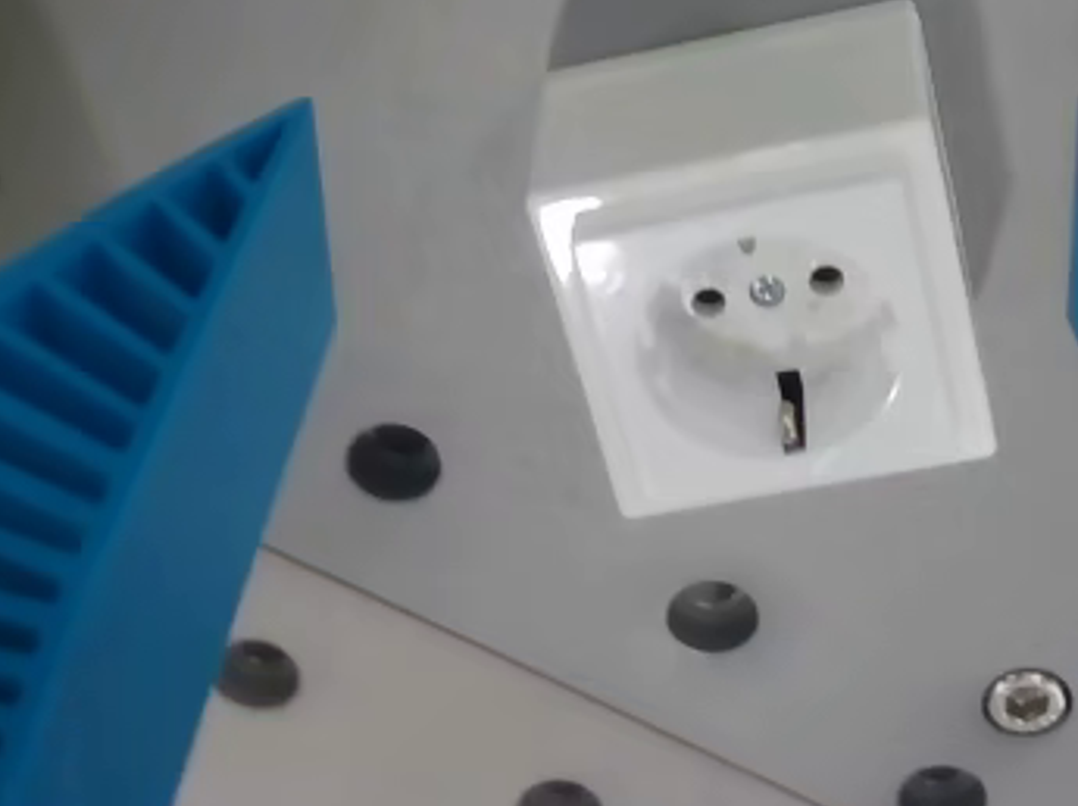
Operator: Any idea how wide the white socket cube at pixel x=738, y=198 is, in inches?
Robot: 2.4in
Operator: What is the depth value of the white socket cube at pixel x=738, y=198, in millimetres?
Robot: 275mm
